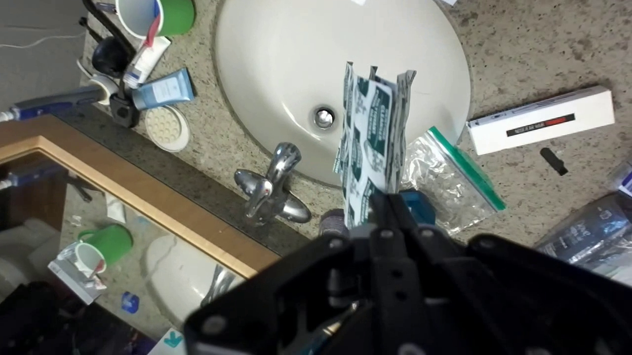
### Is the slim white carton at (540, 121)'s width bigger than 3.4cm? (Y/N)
Y

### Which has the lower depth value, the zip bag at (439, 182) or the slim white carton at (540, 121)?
The slim white carton sits closer.

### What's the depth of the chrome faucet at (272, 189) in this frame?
Roughly 53.8cm.

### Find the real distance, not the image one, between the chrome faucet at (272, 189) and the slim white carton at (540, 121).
Just about 36.7cm.

